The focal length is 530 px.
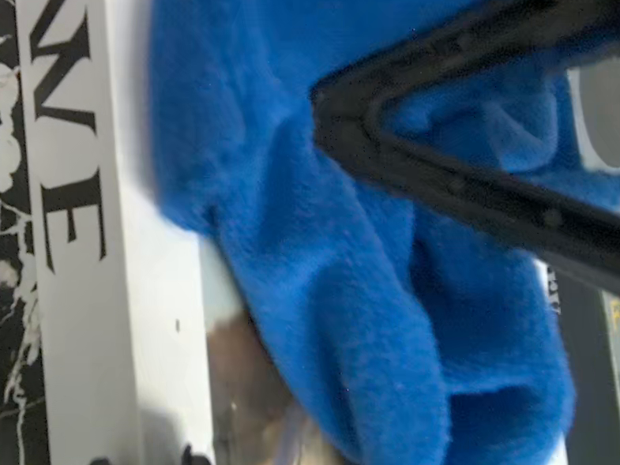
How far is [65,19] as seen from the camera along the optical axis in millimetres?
94

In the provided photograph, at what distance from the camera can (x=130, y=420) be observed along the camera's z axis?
9.0 cm

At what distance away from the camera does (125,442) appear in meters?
0.09

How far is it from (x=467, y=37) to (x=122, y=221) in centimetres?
6.7

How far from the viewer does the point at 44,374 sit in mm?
110

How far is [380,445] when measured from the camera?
0.11m

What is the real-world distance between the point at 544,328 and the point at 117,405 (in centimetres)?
8.9

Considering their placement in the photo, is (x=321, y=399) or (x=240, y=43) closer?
(x=240, y=43)

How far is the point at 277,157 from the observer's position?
4.09 inches

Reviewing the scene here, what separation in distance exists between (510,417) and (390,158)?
0.194 feet

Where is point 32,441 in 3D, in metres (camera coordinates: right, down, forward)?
(-0.060, 0.043, 0.107)

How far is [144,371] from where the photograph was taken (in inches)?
3.55

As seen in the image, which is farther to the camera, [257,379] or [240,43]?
[257,379]

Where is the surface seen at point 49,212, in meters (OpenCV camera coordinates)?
(-0.055, -0.004, 0.103)

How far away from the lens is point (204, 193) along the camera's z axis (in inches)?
3.63

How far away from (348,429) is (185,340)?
41 millimetres

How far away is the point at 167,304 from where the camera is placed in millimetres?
96

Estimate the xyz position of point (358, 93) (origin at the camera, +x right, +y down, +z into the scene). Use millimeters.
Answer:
(8, -25, 106)

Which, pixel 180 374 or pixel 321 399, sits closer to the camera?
pixel 180 374

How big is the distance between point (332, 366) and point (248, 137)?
4.7cm

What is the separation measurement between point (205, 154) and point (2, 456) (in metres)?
0.07
